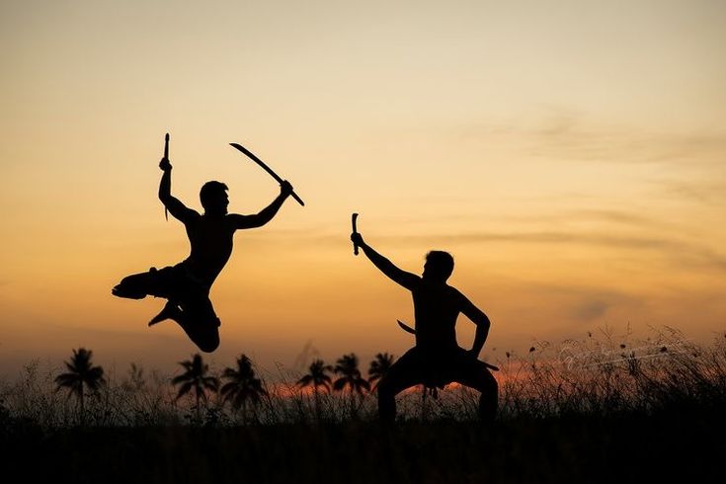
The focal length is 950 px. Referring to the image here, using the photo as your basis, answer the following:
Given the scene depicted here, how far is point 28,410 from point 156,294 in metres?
2.17

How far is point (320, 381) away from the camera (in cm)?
1114

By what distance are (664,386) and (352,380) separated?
392 centimetres

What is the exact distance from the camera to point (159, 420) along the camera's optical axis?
10.1 metres

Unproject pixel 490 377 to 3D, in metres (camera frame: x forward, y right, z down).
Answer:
(11.05, 1.48, 1.58)

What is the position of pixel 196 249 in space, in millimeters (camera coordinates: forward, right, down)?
(12562, -2202, 98)

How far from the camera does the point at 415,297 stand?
11094mm

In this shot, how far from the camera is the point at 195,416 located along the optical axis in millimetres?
11141

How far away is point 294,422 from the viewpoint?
34.1 feet

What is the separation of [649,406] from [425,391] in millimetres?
2761

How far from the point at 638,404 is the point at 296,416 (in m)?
4.21

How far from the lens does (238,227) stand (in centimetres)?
1284

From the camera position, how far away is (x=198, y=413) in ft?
36.7

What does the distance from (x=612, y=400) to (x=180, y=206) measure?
19.9 feet

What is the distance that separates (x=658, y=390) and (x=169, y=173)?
676 cm

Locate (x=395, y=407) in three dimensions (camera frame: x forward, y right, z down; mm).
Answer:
(10664, 365, 1853)

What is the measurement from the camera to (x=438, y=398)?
464 inches

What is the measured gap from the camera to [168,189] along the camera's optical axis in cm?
1238
